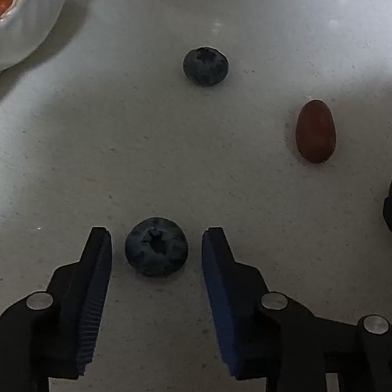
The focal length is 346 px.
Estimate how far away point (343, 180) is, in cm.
14.2
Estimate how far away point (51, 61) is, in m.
0.190
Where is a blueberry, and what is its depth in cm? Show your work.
Pixel: (156, 246)
Endpoints: (124, 247), (188, 247)
Apparent span = 188 − 124 = 64 px
True span ≈ 2.2 cm
Depth = focal length × true span ÷ apparent span = 346 × 2.2 ÷ 64 = 11.9 cm
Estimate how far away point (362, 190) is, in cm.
13.8
